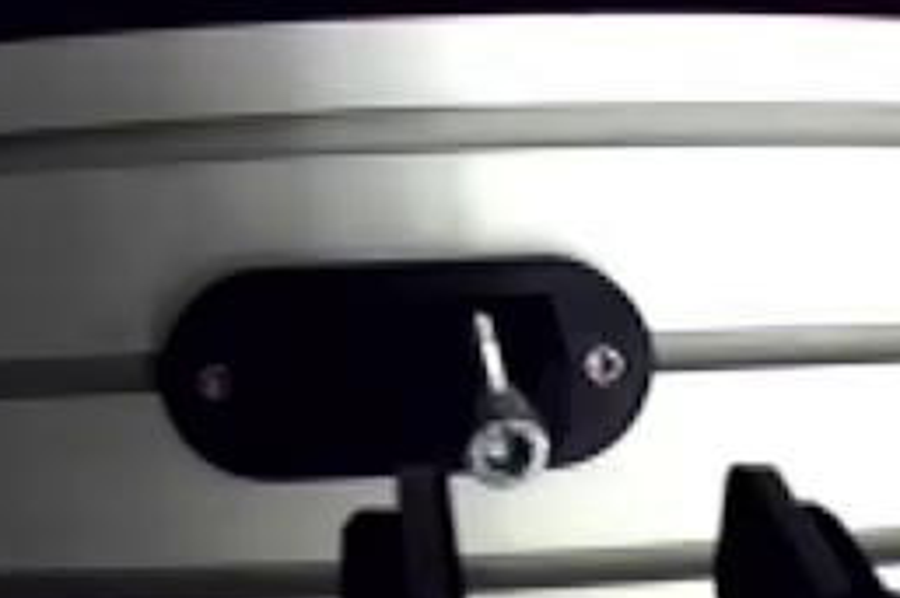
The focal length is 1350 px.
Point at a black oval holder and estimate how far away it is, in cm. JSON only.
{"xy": [313, 368], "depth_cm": 28.2}
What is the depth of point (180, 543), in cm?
30.1
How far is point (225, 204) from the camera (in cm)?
28.3
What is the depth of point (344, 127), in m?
0.29
